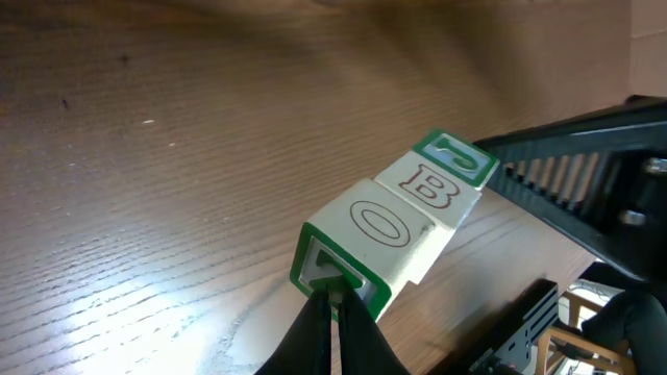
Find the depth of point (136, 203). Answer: 198 millimetres
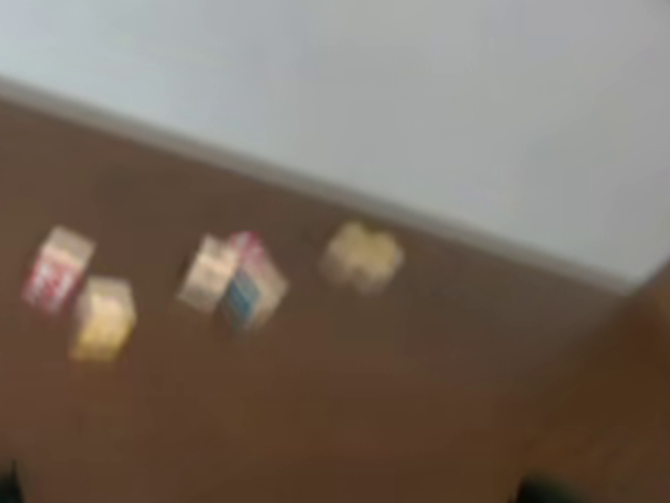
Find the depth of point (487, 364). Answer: 683 millimetres
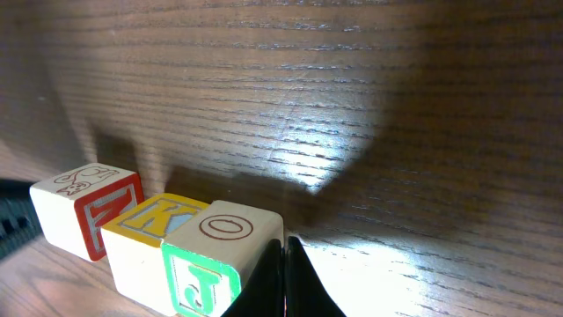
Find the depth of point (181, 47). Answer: 96 millimetres
